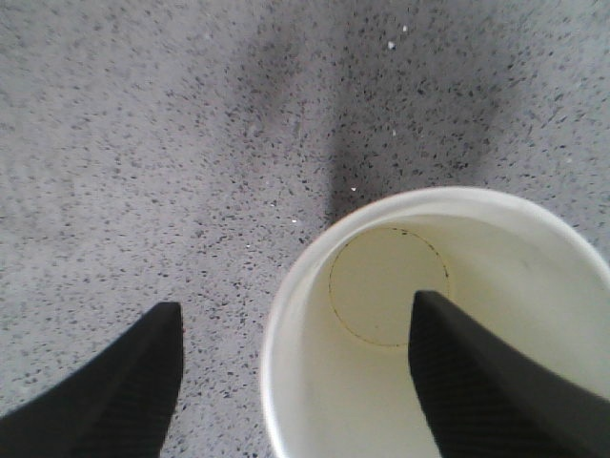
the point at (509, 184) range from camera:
23.4 cm
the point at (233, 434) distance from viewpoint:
24.5 cm
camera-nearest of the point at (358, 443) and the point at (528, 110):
the point at (358, 443)
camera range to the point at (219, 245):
24.7 cm
